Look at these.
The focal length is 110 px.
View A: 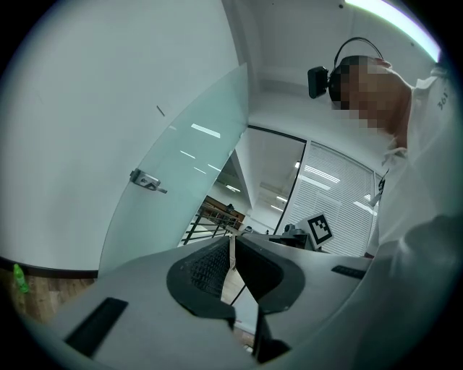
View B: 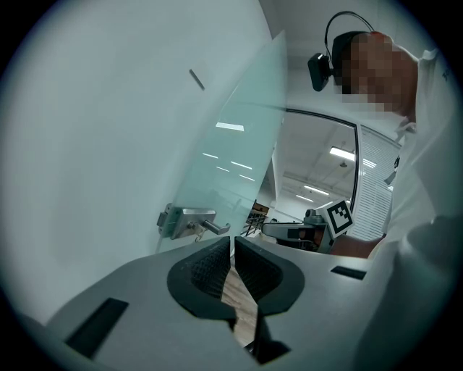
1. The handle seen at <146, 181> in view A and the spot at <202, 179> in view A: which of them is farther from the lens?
I think the spot at <202, 179> in view A.
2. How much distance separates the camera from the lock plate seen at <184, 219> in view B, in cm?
22.5 cm, roughly.
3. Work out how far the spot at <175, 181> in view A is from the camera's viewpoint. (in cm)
73.0 cm.
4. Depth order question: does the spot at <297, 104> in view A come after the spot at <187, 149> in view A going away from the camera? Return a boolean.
true
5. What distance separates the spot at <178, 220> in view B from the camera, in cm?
Roughly 21.3 cm.
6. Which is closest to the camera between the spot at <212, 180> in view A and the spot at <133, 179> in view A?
Going with the spot at <133, 179> in view A.
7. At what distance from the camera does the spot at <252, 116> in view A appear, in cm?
About 152.9 cm.
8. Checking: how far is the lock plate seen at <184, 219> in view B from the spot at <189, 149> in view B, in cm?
My estimate is 25.4 cm.
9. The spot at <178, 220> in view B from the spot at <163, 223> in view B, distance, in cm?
3.3 cm
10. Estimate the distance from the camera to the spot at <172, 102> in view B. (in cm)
25.5 cm from the camera.
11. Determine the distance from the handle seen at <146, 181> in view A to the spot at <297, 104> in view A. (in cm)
Somewhere around 224.3 cm.
